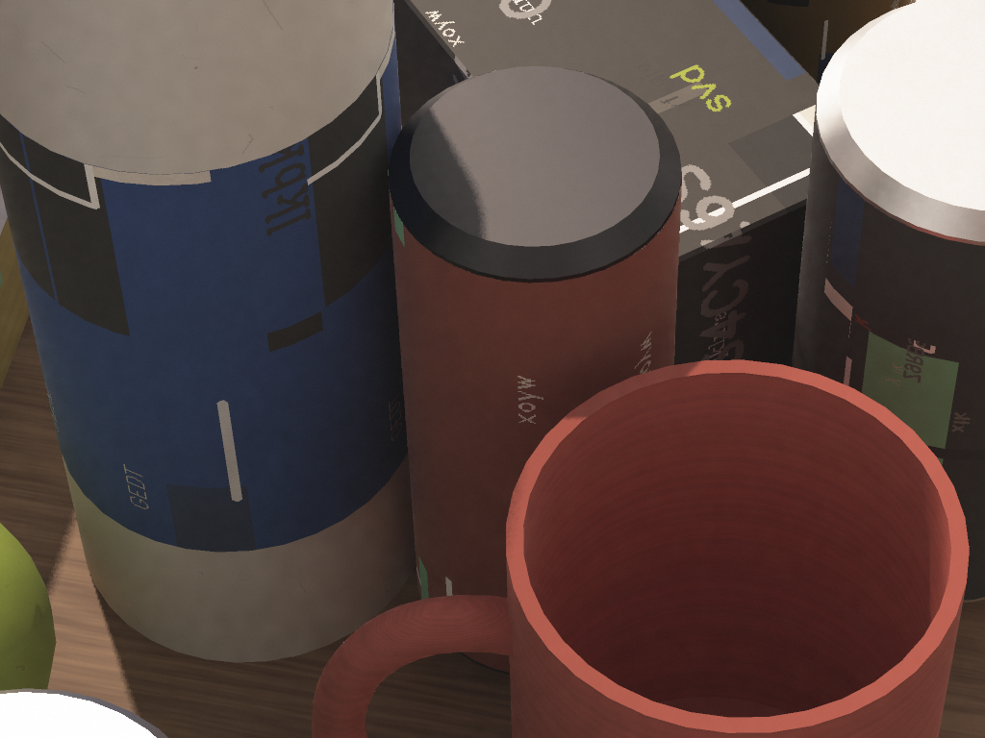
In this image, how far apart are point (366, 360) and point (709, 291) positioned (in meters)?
0.08

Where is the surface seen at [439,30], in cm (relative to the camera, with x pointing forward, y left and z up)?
(62.1, 1.2, 7.4)

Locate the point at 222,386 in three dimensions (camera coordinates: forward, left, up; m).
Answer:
(0.530, 0.050, -0.003)

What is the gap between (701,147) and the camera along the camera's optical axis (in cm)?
59.6

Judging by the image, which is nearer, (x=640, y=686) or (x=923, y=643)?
(x=923, y=643)

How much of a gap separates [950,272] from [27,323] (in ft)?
0.79

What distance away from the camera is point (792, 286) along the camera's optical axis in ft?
1.99

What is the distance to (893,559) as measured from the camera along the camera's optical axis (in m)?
0.52

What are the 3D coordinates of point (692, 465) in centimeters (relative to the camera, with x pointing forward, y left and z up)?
(52.7, -3.7, -1.8)

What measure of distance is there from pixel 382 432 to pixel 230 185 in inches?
3.64

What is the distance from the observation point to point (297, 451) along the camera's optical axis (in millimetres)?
551

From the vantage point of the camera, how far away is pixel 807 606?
0.55 meters

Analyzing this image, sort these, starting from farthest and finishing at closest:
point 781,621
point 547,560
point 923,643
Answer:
point 781,621, point 547,560, point 923,643

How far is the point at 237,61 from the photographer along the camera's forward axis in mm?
469

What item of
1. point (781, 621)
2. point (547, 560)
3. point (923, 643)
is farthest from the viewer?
point (781, 621)

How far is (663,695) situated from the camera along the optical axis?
1.923 ft

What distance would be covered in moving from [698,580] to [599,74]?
0.393 ft

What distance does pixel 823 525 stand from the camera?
53.2cm

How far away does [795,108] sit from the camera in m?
0.60

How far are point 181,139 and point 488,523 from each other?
0.373 feet

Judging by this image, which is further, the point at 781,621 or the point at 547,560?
the point at 781,621

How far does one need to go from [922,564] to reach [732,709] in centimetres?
9.1

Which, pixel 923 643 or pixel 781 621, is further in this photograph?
pixel 781 621
